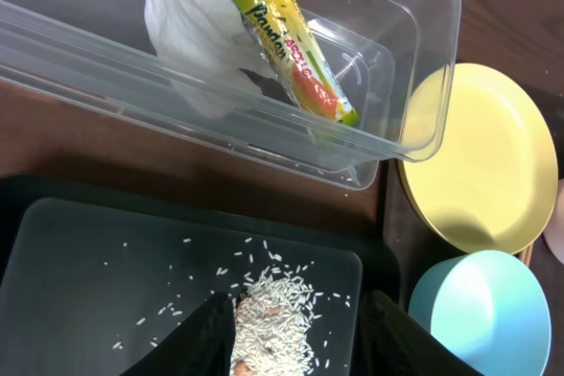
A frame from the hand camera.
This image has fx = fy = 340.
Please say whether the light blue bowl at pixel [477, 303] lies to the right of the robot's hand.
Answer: Yep.
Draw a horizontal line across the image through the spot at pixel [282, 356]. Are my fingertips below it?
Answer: Nope.
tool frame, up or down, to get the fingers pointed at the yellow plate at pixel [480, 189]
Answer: Down.
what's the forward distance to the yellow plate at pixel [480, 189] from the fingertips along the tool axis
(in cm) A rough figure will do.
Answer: 23cm.
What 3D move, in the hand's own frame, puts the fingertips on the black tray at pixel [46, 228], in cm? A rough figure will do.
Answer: 16cm to the left, then 5cm down, then 11cm forward.
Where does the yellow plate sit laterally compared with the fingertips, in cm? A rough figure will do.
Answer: 18cm to the right.
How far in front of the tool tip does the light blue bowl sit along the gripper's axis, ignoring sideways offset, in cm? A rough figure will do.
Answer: 16cm.
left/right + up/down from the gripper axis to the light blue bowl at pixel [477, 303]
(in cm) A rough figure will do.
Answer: 17cm to the right, then 16cm down.
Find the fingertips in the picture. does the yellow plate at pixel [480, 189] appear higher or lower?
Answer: Higher.
